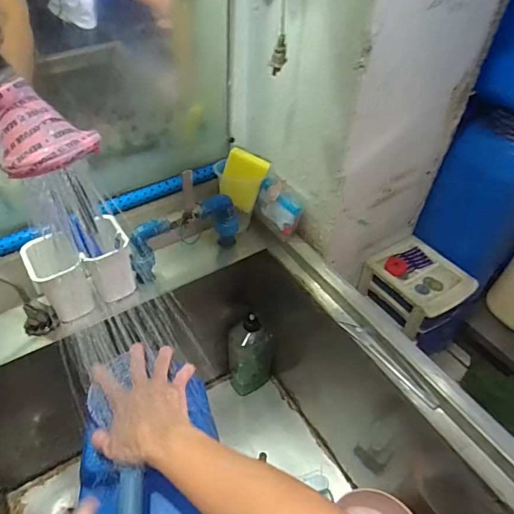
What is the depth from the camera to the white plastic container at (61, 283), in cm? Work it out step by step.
Edges: (40, 236), (79, 318)
Real span across the line of sight ≈ 13.7 cm
Apparent span = √((79 − 40)² + (318 − 236)²) = 91 px
Focal length ≈ 410 px
Distance = focal length × real span / apparent span = 410 × 13.7 / 91 = 61.7 cm
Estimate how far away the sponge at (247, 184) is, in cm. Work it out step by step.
Edges: (255, 154), (234, 205)
Real span across the line of sight ≈ 9.4 cm
Apparent span = √((255 − 234)² + (205 − 154)²) = 55 px
Distance = focal length × real span / apparent span = 410 × 9.4 / 55 = 70.1 cm
